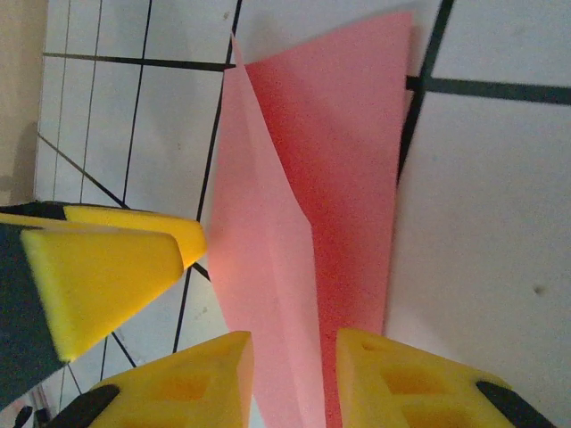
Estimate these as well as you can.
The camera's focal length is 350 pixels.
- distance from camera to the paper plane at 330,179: 12.3 centimeters.
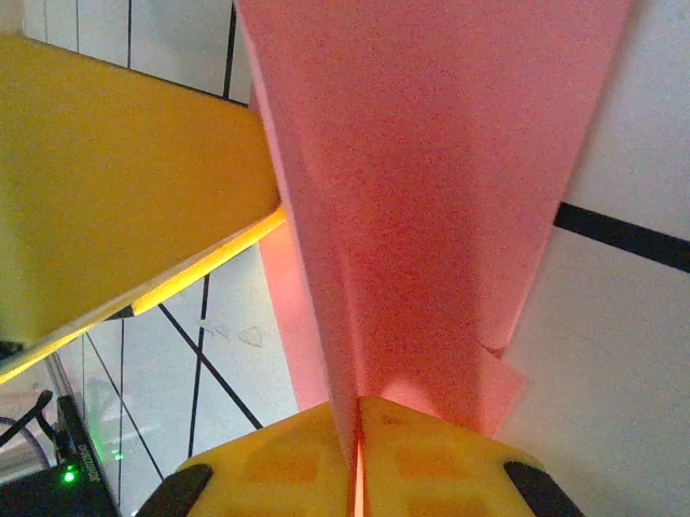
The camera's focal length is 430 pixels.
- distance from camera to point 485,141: 7.2 centimeters.
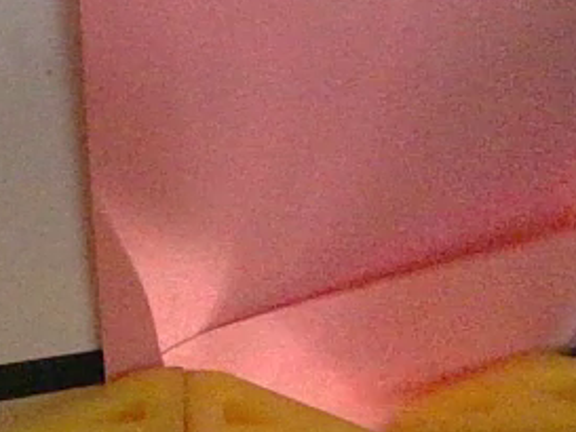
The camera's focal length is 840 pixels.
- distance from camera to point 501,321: 12.6 centimeters.
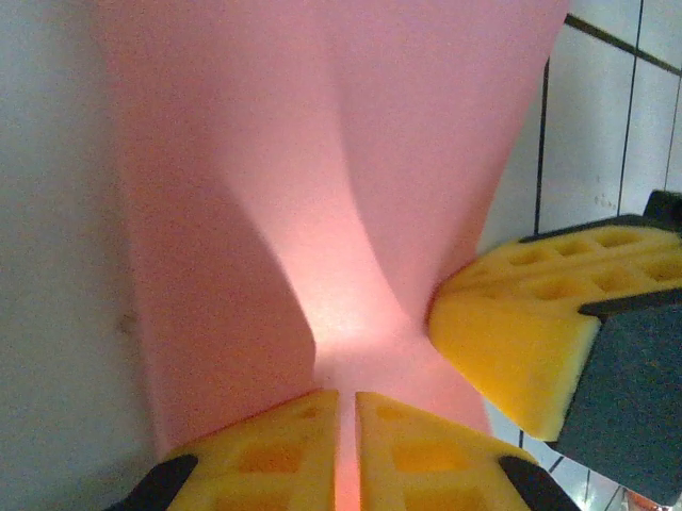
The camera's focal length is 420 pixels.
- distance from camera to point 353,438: 10.3 centimeters.
